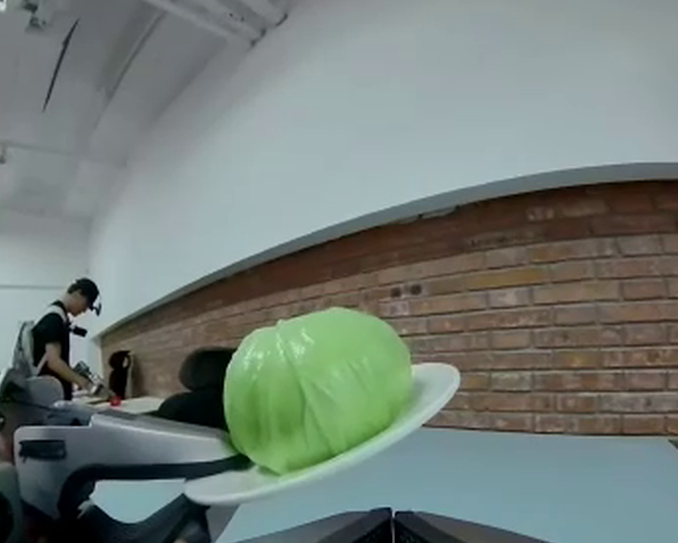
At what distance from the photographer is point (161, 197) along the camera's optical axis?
200.9cm

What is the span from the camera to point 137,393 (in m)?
2.436

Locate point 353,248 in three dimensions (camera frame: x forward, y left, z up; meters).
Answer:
(1.075, -0.051, 0.081)

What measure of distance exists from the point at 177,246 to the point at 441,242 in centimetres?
148.1

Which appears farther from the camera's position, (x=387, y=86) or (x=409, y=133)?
(x=387, y=86)

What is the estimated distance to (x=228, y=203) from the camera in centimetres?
140.3

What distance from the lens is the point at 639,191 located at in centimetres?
55.7

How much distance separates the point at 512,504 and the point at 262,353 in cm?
47.7

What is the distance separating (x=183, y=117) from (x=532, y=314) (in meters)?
2.394

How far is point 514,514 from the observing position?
0.944ft

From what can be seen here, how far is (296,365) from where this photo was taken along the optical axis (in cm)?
10.3

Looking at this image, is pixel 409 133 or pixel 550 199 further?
pixel 409 133

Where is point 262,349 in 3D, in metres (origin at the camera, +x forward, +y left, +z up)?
(0.114, 0.030, -0.029)

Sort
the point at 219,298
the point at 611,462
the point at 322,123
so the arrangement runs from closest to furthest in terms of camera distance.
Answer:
the point at 611,462 → the point at 322,123 → the point at 219,298

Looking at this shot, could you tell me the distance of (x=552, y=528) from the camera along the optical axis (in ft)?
0.765

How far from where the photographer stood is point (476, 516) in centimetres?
30.5

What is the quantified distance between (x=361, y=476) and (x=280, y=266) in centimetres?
95.0

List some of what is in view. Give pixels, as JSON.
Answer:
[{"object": "tilted plate", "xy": [437, 393]}, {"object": "person", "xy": [64, 339]}]
